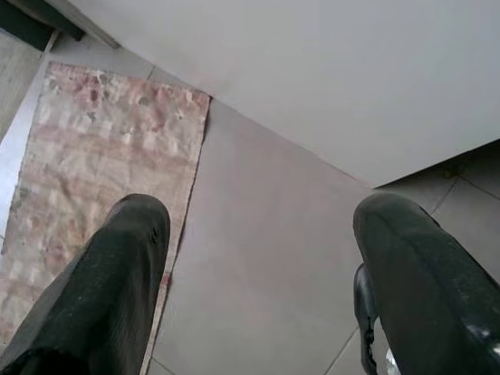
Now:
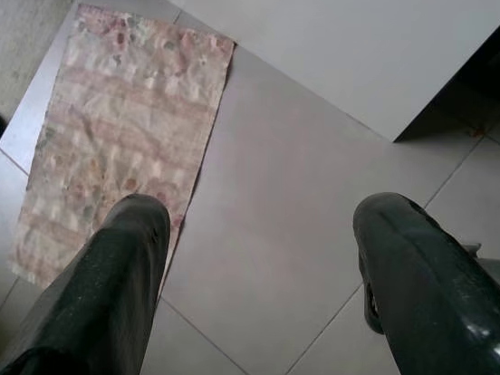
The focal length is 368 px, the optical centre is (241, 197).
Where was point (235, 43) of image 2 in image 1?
[210, 97]
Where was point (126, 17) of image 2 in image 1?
[98, 74]
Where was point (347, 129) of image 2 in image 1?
[328, 178]
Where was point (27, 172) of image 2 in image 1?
[2, 235]
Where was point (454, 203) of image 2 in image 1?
hidden
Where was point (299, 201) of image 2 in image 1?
[286, 251]
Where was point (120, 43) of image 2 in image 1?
[94, 99]
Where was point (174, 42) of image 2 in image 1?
[149, 97]
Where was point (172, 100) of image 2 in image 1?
[151, 155]
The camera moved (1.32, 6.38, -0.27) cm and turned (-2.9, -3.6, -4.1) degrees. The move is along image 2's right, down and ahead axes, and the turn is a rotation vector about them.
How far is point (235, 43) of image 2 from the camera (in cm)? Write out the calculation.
Same point in image 1: (210, 97)
Lens distortion: small
Corrected for the turn = (210, 97) rotated by (2.9, 3.6, 4.1) degrees = (241, 76)
Shift in y = 76 - 43 = 33 px
Pixels from centre = 76 - 197 = -121 px
Depth = (focal length * move down - pixels from centre * move ahead) / shift = (368 * 6.38 - (-121) * (-0.27)) / 33 = (2347.84 - 32.67) / 33 = 2315.17 / 33 = 70.2 cm
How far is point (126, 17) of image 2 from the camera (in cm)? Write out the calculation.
Same point in image 1: (98, 74)
Lens distortion: small
Corrected for the turn = (98, 74) rotated by (2.9, 3.6, 4.1) degrees = (131, 47)
Shift in y = 47 - 17 = 30 px
Pixels from centre = 47 - 197 = -150 px
Depth = (focal length * move down - pixels from centre * move ahead) / shift = (368 * 6.38 - (-150) * (-0.27)) / 30 = (2347.84 - 40.5) / 30 = 2307.34 / 30 = 76.9 cm
